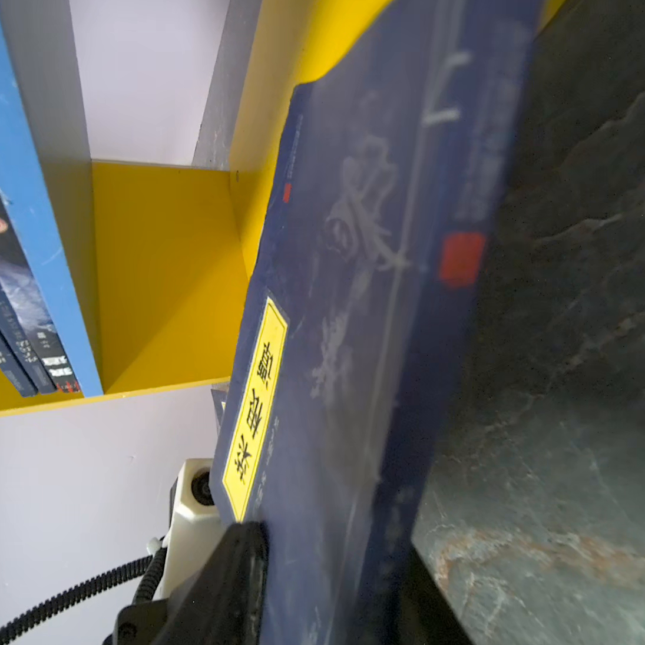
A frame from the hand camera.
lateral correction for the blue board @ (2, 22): left
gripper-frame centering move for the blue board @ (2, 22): left by 61 mm, up by 101 mm
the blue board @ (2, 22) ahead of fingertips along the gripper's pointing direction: 35 mm
